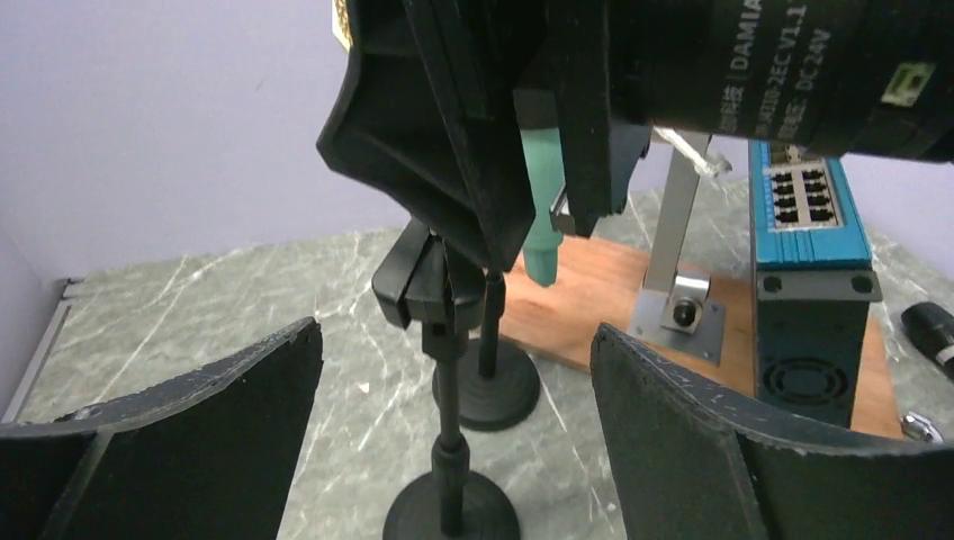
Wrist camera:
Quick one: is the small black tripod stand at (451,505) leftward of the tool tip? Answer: yes
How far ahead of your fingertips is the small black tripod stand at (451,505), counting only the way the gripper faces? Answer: approx. 0.6 cm
